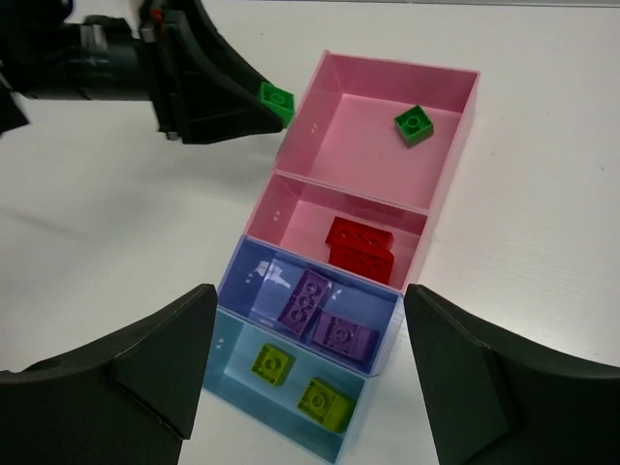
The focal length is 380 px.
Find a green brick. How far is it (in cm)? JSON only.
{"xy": [272, 365], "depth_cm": 38.8}
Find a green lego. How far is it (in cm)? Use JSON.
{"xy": [324, 404], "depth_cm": 35.9}
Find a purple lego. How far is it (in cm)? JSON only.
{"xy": [302, 307], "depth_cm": 39.6}
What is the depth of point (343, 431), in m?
0.364
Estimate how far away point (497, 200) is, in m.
0.388
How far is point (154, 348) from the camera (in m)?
0.091
